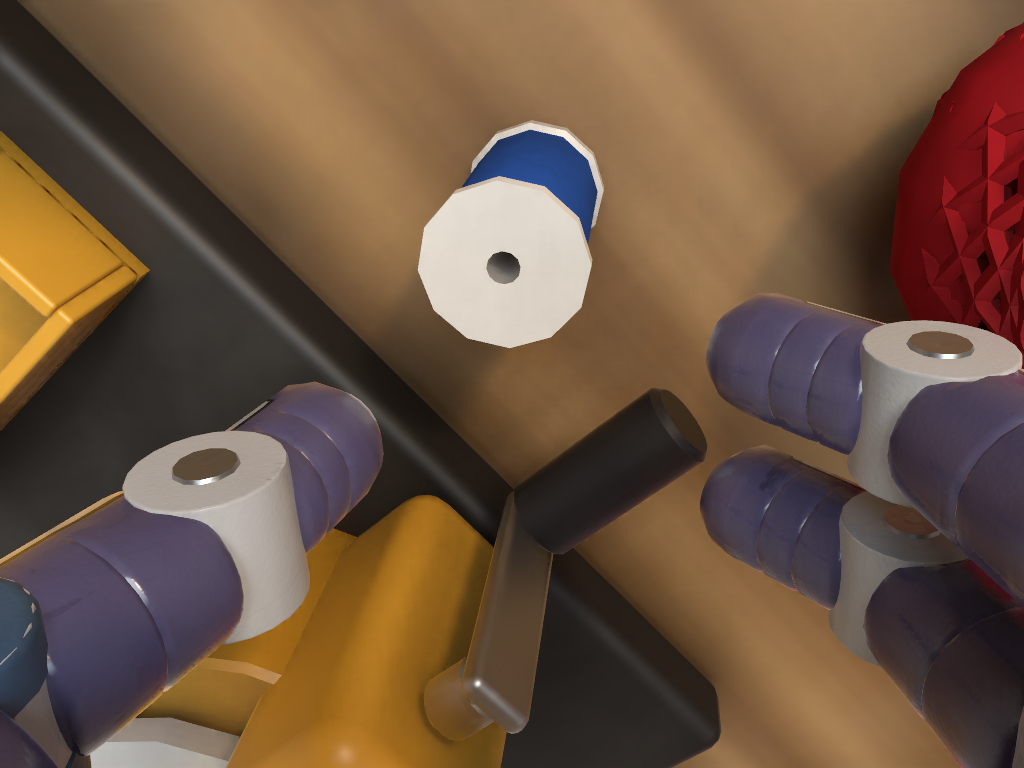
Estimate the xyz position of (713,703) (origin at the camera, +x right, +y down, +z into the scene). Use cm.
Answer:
(5.4, 8.6, 24.7)

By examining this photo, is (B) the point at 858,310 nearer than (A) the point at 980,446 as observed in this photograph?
No

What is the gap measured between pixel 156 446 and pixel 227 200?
2.41 inches

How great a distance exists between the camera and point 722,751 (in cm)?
27.0

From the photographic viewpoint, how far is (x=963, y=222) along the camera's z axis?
147 millimetres

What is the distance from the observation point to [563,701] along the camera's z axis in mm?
240

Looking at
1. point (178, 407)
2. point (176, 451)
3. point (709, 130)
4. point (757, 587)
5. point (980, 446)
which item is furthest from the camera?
point (757, 587)

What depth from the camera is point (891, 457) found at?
3.79 inches

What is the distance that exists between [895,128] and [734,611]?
0.425 feet

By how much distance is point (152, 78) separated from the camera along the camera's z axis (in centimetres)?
20.3

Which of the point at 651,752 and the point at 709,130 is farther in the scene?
the point at 651,752

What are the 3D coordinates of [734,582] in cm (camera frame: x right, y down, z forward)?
(5.9, 5.3, 24.3)

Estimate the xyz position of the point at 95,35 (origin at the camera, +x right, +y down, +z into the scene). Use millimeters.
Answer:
(-91, -76, 200)

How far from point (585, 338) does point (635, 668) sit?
0.086 m

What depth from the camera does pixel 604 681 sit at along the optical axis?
235 millimetres

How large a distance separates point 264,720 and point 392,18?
0.141m

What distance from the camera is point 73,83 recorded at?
0.192m

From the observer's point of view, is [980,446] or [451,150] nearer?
[980,446]

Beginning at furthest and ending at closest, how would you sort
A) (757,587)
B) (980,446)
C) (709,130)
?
(757,587), (709,130), (980,446)

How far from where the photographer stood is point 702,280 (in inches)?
8.15

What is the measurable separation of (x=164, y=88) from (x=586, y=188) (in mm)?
98

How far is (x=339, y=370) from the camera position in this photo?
0.678 ft

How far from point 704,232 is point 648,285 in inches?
0.68
